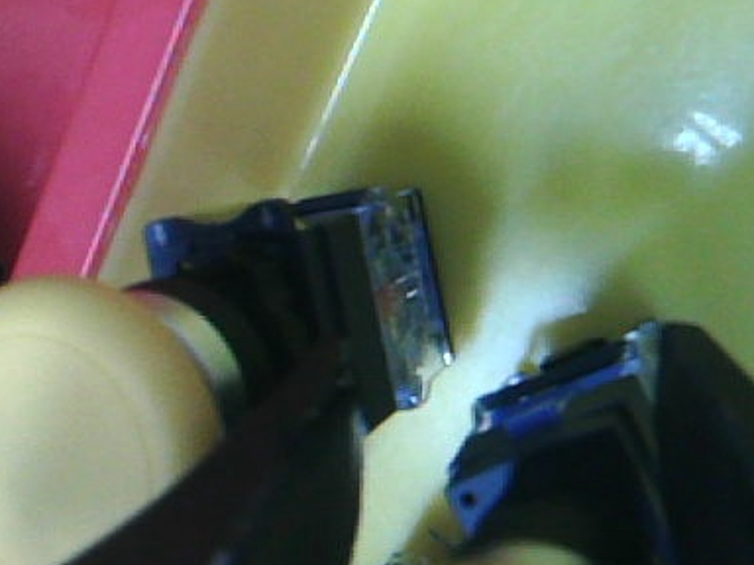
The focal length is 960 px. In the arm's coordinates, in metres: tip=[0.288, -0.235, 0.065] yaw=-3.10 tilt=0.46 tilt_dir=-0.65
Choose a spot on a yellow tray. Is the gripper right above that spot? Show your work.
Yellow tray: pixel (725, 2)
Spot straight below the gripper: (604, 333)
Error right in the picture ~ 0.016 m
Error up in the picture ~ 0.050 m
Picture right, in the arm's axes = (cos(yaw), sin(yaw)) = (cos(-3.10), sin(-3.10)) = (-0.999, -0.042)
Picture up, in the arm's axes = (-sin(yaw), cos(yaw)) = (0.042, -0.999)
Move = error right * picture right + error up * picture up = 0.016 * (-0.999, -0.042) + 0.050 * (0.042, -0.999) = (-0.014, -0.051) m
Target = tip + move = (0.288, -0.235) + (-0.014, -0.051) = (0.274, -0.286) m
Distance to move = sqrt((-0.014)**2 + (-0.051)**2) = 0.053 m
Lined up (within 0.02 m)? 0.053 >= 0.02, so no
